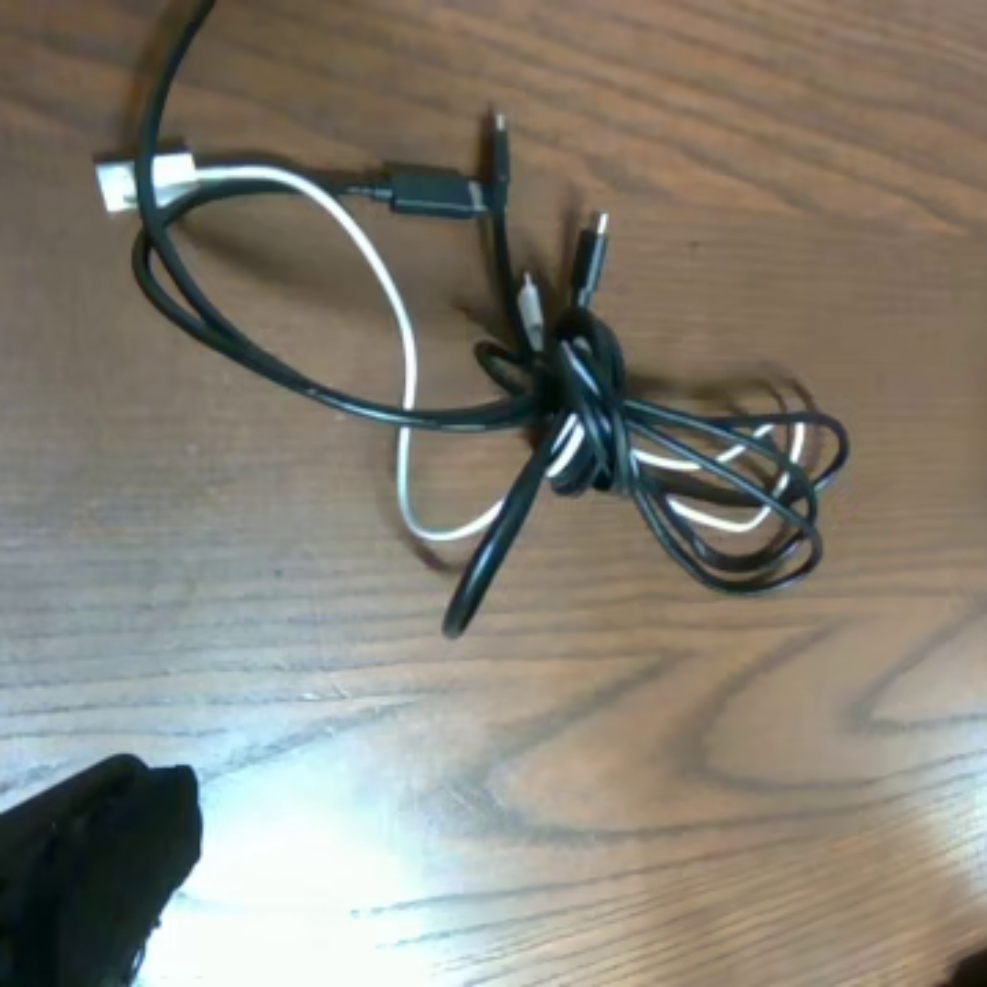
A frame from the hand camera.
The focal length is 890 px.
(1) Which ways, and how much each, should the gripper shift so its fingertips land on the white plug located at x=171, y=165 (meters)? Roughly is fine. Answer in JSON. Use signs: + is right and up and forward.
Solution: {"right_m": -0.12, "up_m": 0.05, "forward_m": 0.20}
